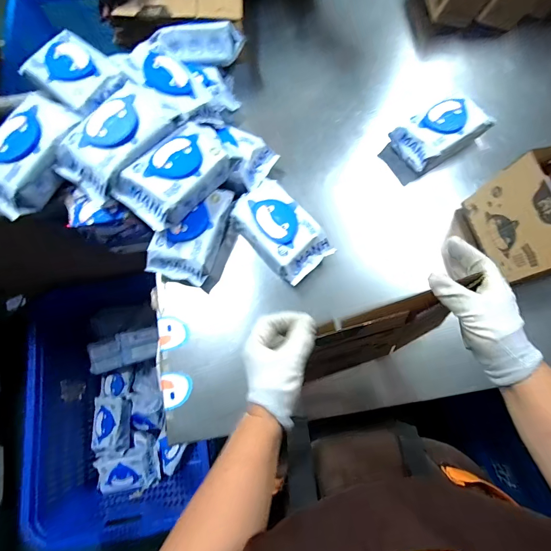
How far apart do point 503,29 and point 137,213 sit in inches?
40.27

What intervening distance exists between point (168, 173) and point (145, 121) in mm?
95

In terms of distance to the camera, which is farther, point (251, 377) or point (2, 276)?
point (2, 276)

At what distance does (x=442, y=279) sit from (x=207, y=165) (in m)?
0.41

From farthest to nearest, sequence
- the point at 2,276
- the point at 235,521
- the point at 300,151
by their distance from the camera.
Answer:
1. the point at 2,276
2. the point at 300,151
3. the point at 235,521

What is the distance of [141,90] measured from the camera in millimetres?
555

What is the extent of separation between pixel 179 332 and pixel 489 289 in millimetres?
504

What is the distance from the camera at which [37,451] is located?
89.1cm

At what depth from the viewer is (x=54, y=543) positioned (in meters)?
0.95

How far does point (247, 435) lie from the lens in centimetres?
34.0

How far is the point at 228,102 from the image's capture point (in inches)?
27.37

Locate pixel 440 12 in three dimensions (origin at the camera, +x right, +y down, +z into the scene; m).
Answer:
(0.403, -0.642, 0.768)

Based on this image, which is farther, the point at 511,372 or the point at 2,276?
the point at 2,276

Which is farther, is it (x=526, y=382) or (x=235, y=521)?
(x=526, y=382)

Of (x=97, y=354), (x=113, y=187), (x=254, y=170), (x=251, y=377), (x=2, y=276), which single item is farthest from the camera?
(x=2, y=276)

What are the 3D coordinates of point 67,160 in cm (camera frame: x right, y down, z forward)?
(-35.0, -19.4, 53.0)

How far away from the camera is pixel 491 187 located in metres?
0.58

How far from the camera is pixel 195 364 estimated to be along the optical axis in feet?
1.96

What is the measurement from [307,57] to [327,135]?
291mm

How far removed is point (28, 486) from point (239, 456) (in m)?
0.91

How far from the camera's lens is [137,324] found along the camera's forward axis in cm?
119.3

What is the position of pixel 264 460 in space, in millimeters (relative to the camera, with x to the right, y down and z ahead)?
(-12, 197, 336)

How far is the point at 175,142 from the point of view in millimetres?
541
